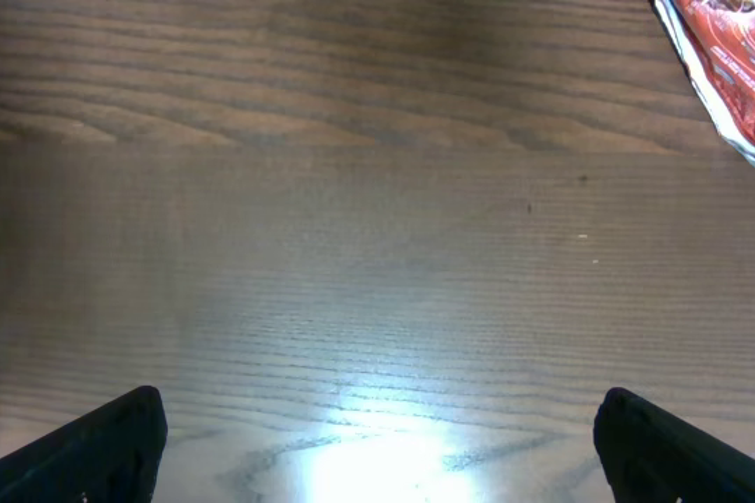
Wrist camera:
The orange-red chocolate snack wrapper is on the left or the right of the end effector?

right

Going 37 centimeters along the direction the fingers point: short of the orange-red chocolate snack wrapper still?

no

How much do I need to move up or down, in my own frame, to center the gripper on the orange-red chocolate snack wrapper?

4.9 centimeters up

